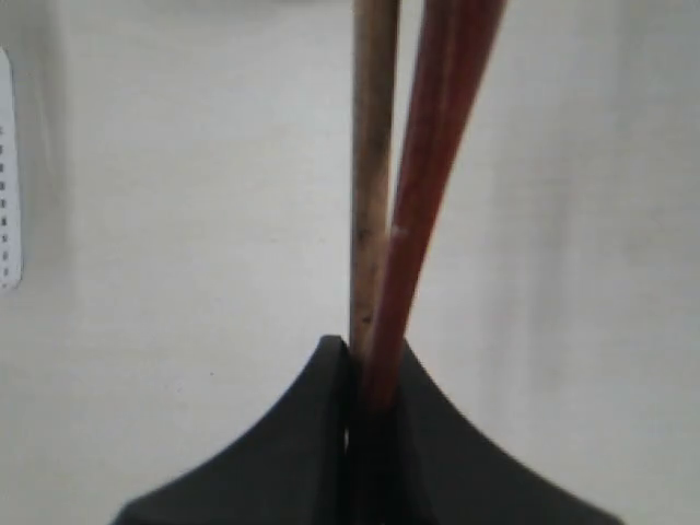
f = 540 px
Q: Let me know the depth of the spot at pixel (x=117, y=455). I need it in cm. Leave out the unit.
A: 28.7
Q: Which is closer to the camera if you compare the spot at pixel (x=80, y=148) and the spot at pixel (x=281, y=403)?
A: spot at pixel (x=281, y=403)
Q: Could you check which is nearer to the camera, the spot at pixel (x=194, y=128) or the spot at pixel (x=538, y=198)?
A: spot at pixel (x=538, y=198)
Q: how far away is the spot at pixel (x=521, y=292) from the camera in this shot
I need it in cm. Leave out the unit.
A: 21.0
Q: What's the range from the camera to the spot at pixel (x=528, y=41), in cm? Leave out the unit.
A: 19.1
Q: The spot at pixel (x=538, y=198) from the spot at pixel (x=528, y=41), distance, in cm? Leave out the unit.
A: 5.6
